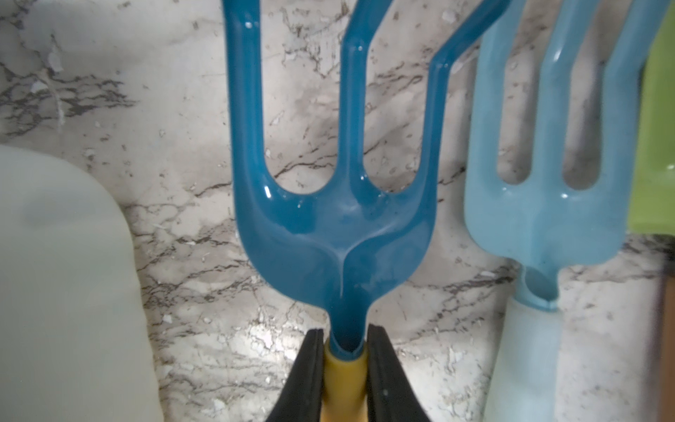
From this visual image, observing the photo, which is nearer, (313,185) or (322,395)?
(322,395)

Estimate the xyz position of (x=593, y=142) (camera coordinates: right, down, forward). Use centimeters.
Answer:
(10.7, -2.6, 9.9)

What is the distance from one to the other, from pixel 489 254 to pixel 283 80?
0.378 feet

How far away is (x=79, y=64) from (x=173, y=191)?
0.061 meters

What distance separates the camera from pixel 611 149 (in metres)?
0.093

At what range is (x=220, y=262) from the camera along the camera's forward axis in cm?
11.1

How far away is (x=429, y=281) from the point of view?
10.9cm

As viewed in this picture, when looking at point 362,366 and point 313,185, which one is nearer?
point 362,366

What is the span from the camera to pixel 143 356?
112mm

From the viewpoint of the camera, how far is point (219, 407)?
0.118 m

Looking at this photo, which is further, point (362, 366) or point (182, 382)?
point (182, 382)

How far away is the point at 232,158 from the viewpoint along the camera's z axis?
0.103 m

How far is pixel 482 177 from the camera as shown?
9.5cm

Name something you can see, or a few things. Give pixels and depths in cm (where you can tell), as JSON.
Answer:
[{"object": "pale blue fork", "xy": [540, 220], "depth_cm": 9.4}, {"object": "deep blue hand rake", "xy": [335, 233]}]

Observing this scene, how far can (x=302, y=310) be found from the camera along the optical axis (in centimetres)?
11.2

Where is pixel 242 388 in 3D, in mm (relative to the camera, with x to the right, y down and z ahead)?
(-47, 83, 117)

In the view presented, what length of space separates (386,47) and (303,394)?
117mm

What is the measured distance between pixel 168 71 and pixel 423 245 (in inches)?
5.09
